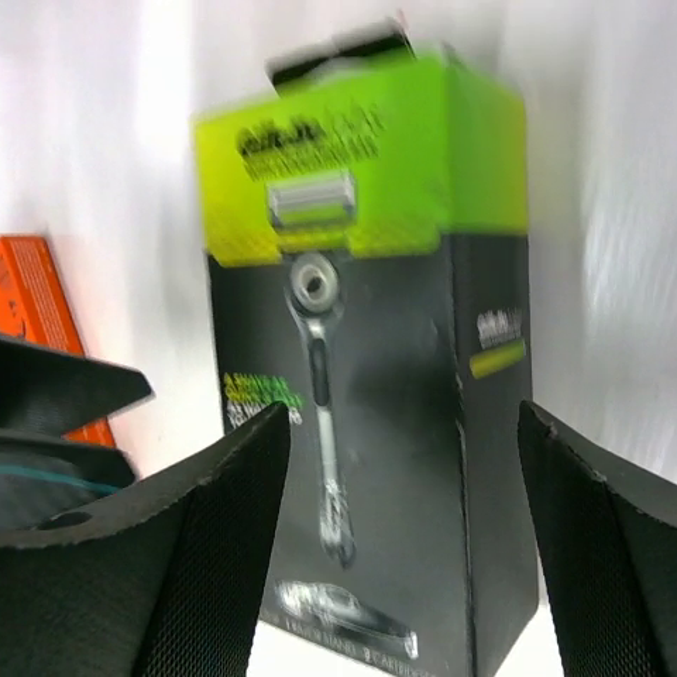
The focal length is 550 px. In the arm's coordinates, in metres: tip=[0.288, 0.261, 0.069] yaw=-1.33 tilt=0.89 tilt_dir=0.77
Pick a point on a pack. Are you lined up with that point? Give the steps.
Pack: at (368, 367)
Where the gripper would land if lowered vertically: (413, 411)
Offset right in the picture ≈ -0.015 m
Offset up in the picture ≈ 0.012 m
Picture right, in the arm's axes = (cos(yaw), sin(yaw)) = (cos(-1.33), sin(-1.33)) = (0.238, -0.971)
Picture up, in the arm's axes = (-sin(yaw), cos(yaw)) = (0.971, 0.238)
Move = offset right × picture right + offset up × picture up = -0.015 × (0.238, -0.971) + 0.012 × (0.971, 0.238) = (0.008, 0.017) m
Target = tip + move = (0.288, 0.261) + (0.008, 0.017) = (0.296, 0.278) m
Distance to move = √(0.008² + 0.017²) = 0.019 m
Lined up (within 0.02 m)? 0.019 < 0.02, so yes
